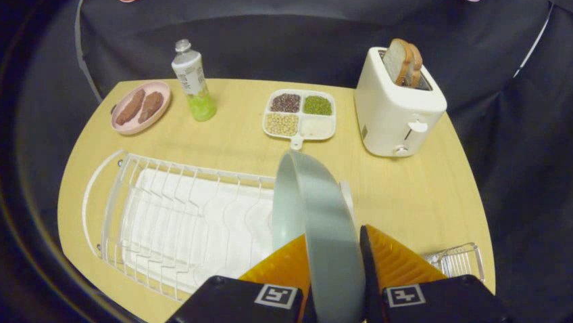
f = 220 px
range to the spot at column 359, row 180:
0.395 metres
est. distance the spot at column 299, row 66 to the pale grey-green plate seen at column 318, row 219:
0.617 metres
wooden table in view:
YES
depth to the spot at column 158, row 137:
0.473 metres
